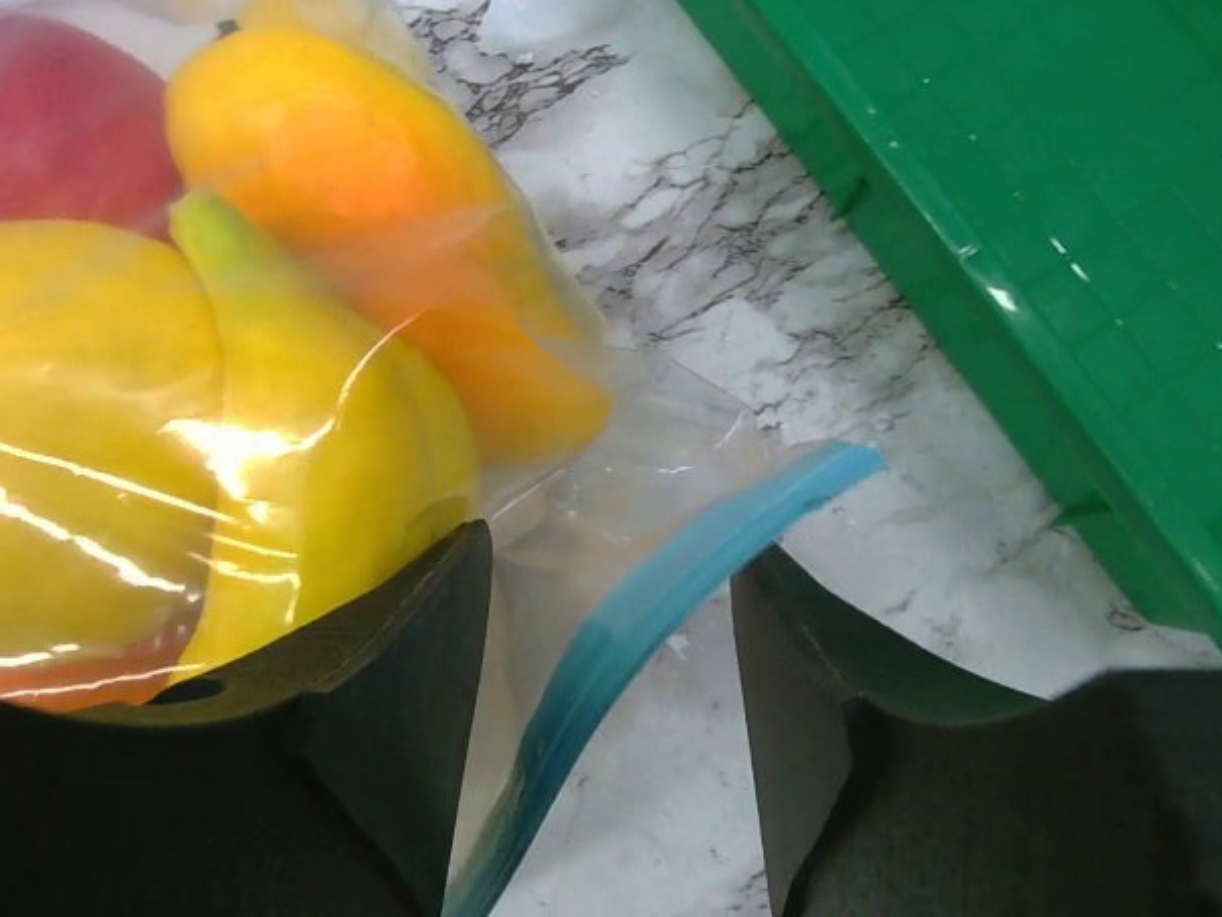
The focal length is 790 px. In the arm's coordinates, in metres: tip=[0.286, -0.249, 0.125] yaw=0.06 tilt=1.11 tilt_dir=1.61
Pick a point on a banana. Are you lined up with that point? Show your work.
Banana: pixel (340, 453)
Where the gripper would land if lowered straight down: (610, 579)
Gap right in the image ≈ -0.043 m
Gap up in the image ≈ 0.012 m
Image right, in the arm's axes = (cos(yaw), sin(yaw)) = (cos(0.06), sin(0.06)) = (0.998, 0.060)
Image up, in the arm's axes = (-sin(yaw), cos(yaw)) = (-0.060, 0.998)
Move = gap right · image right + gap up · image up = -0.043 · (0.998, 0.060) + 0.012 · (-0.060, 0.998) = (-0.044, 0.009) m
Goal = tip + move = (0.286, -0.249) + (-0.044, 0.009) = (0.242, -0.240) m
Length of the move = √((-0.044)² + 0.009²) = 0.045 m
Lined up (within 0.02 m)? 0.045 ≥ 0.02, so no
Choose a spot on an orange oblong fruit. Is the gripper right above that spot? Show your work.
Orange oblong fruit: pixel (344, 158)
Where the gripper would land if lowered straight down: (610, 579)
Gap right in the image ≈ -0.055 m
Gap up in the image ≈ 0.078 m
Image right, in the arm's axes = (cos(yaw), sin(yaw)) = (cos(0.06), sin(0.06)) = (0.998, 0.060)
Image up, in the arm's axes = (-sin(yaw), cos(yaw)) = (-0.060, 0.998)
Move = gap right · image right + gap up · image up = -0.055 · (0.998, 0.060) + 0.078 · (-0.060, 0.998) = (-0.060, 0.075) m
Goal = tip + move = (0.286, -0.249) + (-0.060, 0.075) = (0.226, -0.174) m
Length of the move = √((-0.060)² + 0.075²) = 0.096 m
Lined up (within 0.02 m)? 0.096 ≥ 0.02, so no
